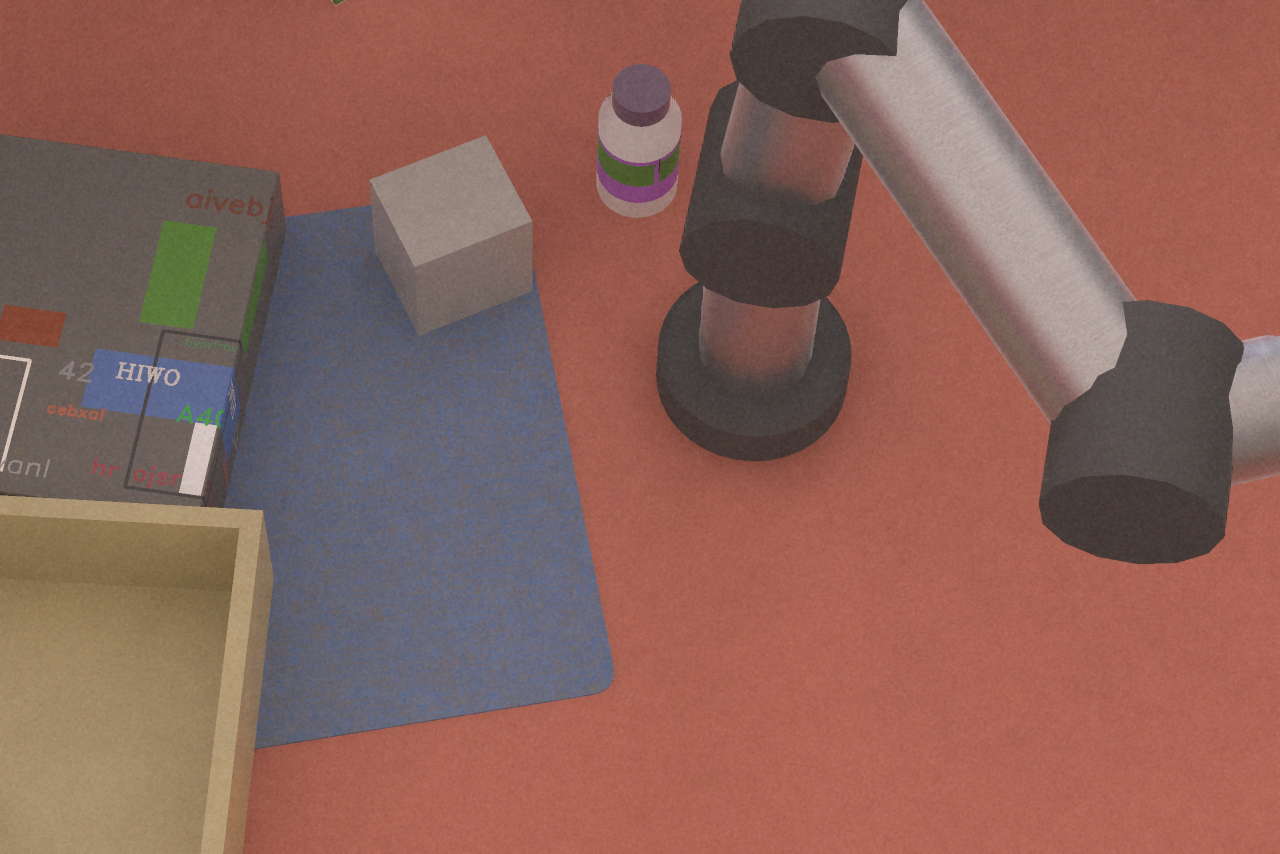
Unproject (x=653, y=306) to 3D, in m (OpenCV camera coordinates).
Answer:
(0.007, -0.063, 1.731)

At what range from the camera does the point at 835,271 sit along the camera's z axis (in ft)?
4.999

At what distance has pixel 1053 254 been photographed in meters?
1.345

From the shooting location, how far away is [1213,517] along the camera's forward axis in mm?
1320

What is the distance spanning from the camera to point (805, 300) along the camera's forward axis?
155.1 centimetres

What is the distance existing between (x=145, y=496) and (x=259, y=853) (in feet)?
0.596

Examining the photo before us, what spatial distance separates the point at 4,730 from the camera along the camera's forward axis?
160.2cm

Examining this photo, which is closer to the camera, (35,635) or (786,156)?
(786,156)

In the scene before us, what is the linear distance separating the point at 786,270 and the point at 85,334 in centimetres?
36.4

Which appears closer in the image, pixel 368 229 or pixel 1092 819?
pixel 1092 819

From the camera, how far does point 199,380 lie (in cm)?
163.3

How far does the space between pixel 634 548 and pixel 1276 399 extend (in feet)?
1.371

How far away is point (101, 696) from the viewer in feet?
5.288

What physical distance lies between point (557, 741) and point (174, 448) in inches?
9.30

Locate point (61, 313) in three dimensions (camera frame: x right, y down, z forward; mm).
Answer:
(-290, -57, 1649)

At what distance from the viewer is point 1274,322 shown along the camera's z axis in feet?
5.699

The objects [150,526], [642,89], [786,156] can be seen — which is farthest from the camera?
[642,89]
